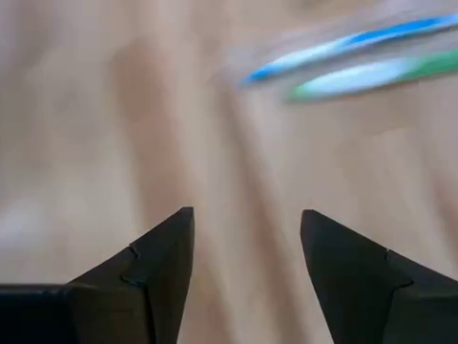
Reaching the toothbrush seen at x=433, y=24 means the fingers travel 11.8 centimetres right, 7.8 centimetres up and 11.0 centimetres forward.
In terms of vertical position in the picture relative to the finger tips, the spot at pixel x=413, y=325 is further down.
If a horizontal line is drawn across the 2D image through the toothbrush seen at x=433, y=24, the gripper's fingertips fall below it.
